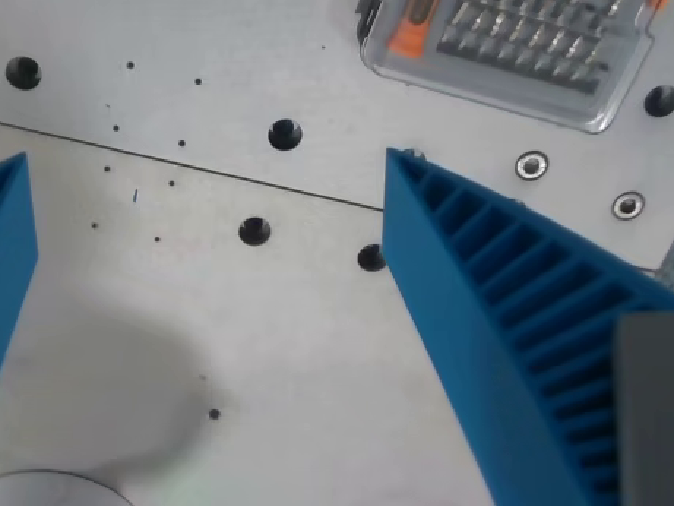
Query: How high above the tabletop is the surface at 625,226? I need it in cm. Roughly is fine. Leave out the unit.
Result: 0
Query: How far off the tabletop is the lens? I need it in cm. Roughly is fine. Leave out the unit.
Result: 44
